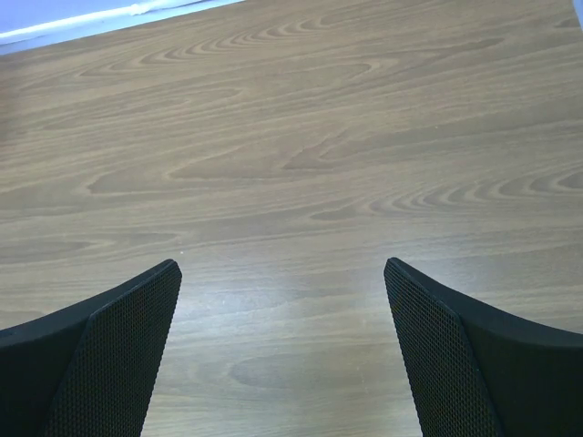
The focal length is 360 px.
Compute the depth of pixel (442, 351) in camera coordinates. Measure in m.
0.095 meters.
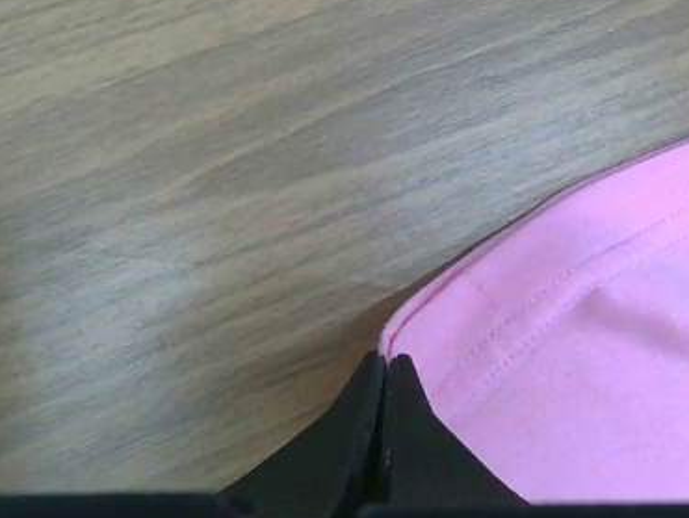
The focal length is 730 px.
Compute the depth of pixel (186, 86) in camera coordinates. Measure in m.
0.172 meters.
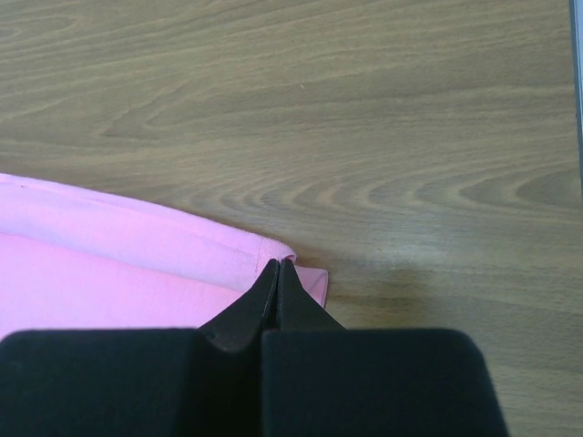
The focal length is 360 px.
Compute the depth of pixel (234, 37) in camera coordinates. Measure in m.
0.258 meters.
